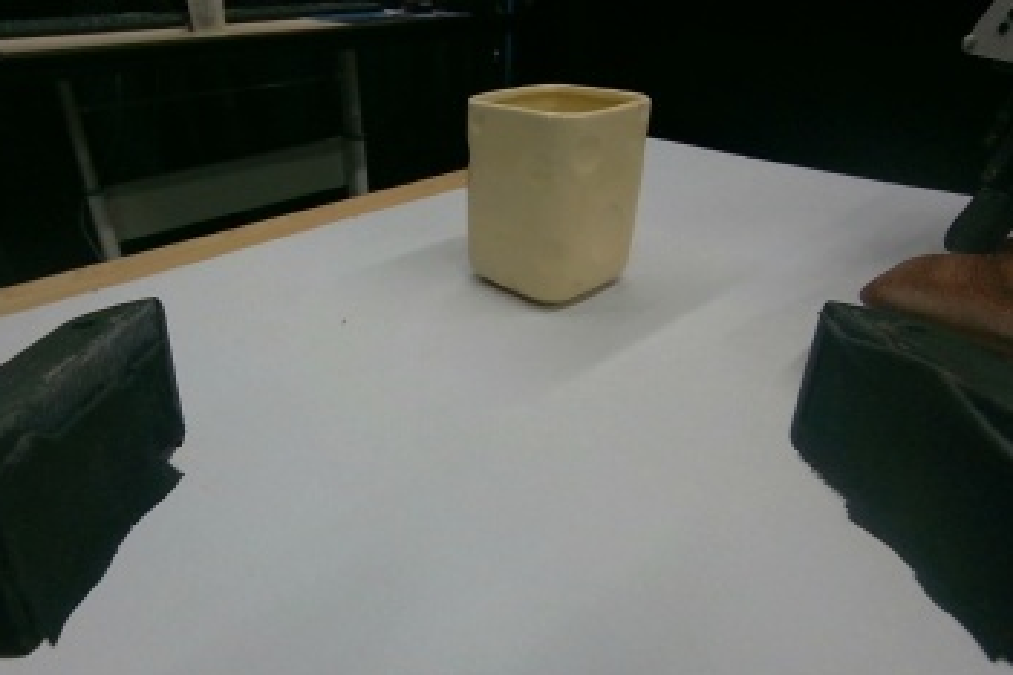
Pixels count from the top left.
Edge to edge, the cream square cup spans 98 mm.
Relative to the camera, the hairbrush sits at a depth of 295 mm.
